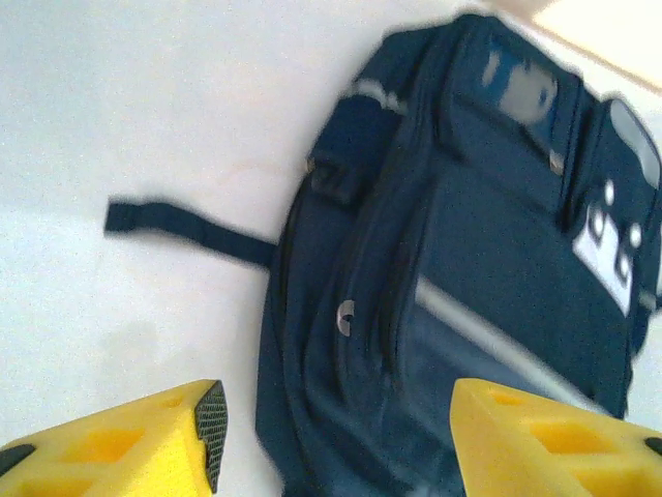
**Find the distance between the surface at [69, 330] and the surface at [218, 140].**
17.1 centimeters.

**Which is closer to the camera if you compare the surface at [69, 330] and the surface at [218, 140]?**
The surface at [69, 330].

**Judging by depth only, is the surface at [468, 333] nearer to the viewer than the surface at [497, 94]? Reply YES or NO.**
YES.

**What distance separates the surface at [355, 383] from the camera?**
22.9 centimeters.

